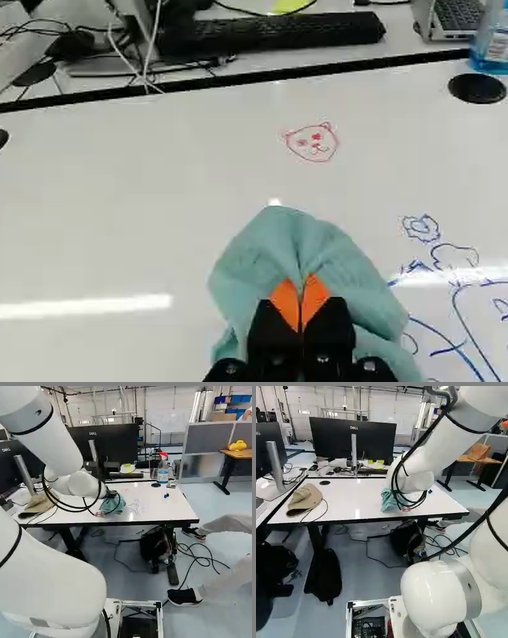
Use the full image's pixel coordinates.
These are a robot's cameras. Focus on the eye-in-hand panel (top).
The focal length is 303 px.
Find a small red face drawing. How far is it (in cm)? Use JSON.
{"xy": [312, 141], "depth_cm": 44.7}
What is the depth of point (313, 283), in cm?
17.0
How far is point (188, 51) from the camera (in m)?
0.580
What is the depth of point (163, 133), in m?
0.477
